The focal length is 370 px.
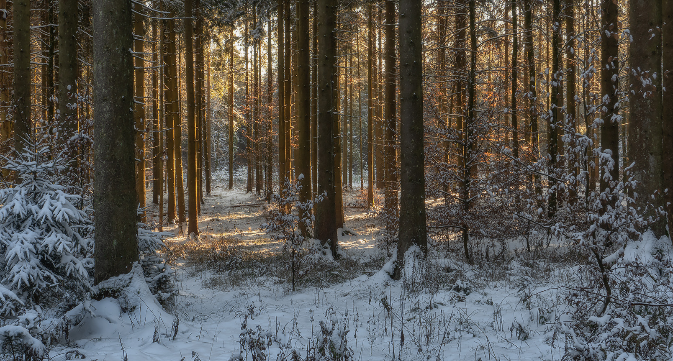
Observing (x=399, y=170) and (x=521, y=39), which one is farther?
(x=521, y=39)

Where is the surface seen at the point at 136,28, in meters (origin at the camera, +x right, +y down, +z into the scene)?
(-6.71, -5.09, 12.38)

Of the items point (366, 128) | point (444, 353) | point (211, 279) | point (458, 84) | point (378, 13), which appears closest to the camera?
point (444, 353)

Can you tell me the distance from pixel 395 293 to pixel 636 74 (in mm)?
4476

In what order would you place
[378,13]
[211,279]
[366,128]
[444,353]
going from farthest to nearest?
1. [366,128]
2. [378,13]
3. [211,279]
4. [444,353]

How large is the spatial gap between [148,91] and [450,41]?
50.4ft

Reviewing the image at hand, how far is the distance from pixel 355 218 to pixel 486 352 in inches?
565

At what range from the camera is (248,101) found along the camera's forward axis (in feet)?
80.8

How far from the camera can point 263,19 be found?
61.6 feet

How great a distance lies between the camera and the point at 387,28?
1394cm

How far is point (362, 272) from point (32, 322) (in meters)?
6.03

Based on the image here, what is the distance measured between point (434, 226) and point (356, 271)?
6.73ft

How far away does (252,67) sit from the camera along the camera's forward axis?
2492cm

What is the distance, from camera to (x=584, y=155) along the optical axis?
3.74 metres

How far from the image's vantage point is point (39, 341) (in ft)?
10.2

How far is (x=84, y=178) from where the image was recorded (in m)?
7.02

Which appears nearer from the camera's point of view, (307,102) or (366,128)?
(307,102)

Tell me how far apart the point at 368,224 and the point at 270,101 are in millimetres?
10548

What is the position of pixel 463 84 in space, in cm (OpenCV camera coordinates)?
(409, -307, 1195)

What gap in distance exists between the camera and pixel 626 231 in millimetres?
3814

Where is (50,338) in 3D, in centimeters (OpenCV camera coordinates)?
(-303, 168, 388)

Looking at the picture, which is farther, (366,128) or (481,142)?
(366,128)

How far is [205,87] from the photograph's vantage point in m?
25.5
